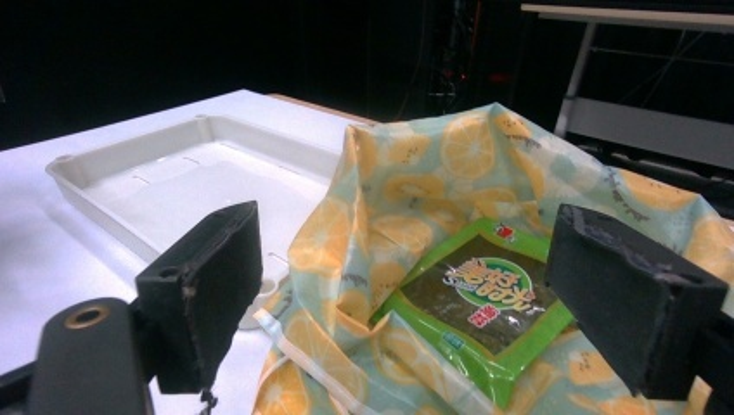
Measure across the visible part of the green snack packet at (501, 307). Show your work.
True size ≈ 9.8 cm
Edge pixels: (430, 254), (549, 343)
Size in the image = √((549 − 430)² + (343 − 254)²) = 149 px
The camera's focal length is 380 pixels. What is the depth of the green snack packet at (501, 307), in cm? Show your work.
Distance from the camera = focal length × true size / size in the image = 380 × 9.8 / 149 = 25.0 cm
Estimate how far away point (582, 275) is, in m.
0.081
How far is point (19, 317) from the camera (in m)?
0.263
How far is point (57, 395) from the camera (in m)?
0.043
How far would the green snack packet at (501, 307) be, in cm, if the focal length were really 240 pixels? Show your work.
Distance from the camera = focal length × true size / size in the image = 240 × 9.8 / 149 = 15.8 cm
